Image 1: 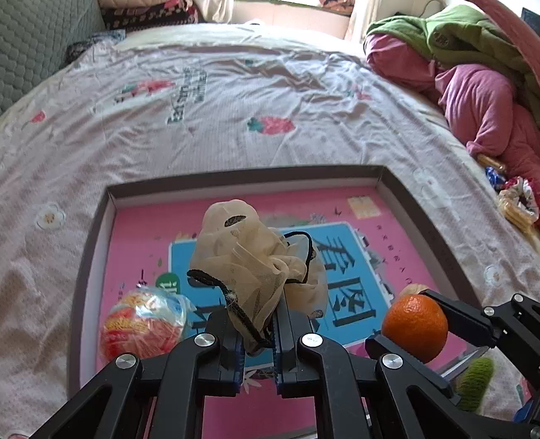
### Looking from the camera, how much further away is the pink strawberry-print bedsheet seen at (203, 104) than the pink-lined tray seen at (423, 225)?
Roughly 0.158 m.

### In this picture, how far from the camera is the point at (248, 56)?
Roughly 0.579 m.

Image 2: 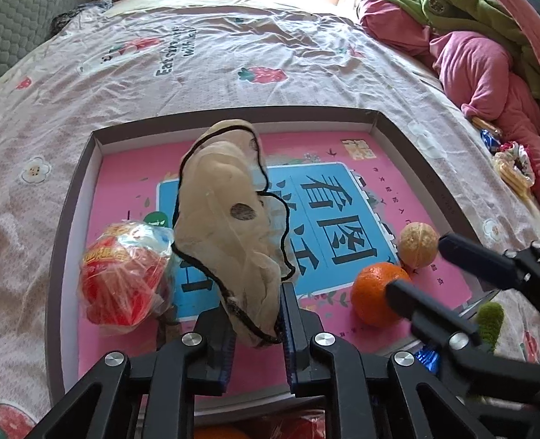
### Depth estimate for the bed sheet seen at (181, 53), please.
Roughly 0.347 m.

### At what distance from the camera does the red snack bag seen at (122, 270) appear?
Roughly 0.096 m.

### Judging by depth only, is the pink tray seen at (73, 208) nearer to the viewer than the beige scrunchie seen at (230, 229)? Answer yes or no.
No.

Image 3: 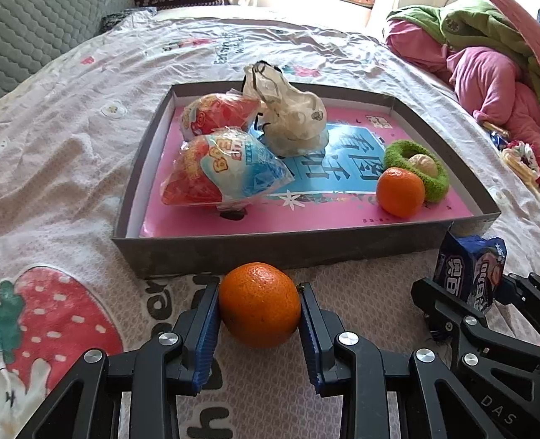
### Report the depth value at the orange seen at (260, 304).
Roughly 0.094 m.

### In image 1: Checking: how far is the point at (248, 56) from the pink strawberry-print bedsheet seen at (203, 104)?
Roughly 0.309 m.

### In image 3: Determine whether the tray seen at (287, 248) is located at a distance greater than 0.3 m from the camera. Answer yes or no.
No.

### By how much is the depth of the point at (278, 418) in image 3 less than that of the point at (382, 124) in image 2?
0.156 m.

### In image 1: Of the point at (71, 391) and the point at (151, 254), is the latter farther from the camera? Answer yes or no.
Yes.

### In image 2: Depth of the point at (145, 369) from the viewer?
Roughly 0.064 m.

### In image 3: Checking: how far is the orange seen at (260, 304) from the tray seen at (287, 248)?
Roughly 0.048 m.

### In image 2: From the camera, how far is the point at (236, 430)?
Roughly 0.088 m.

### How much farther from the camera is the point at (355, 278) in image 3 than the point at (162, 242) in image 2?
0.029 m.

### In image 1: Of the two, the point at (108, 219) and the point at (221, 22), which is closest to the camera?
The point at (108, 219).

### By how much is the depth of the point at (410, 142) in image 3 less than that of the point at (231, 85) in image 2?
0.071 m.

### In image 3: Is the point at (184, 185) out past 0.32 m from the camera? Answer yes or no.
No.

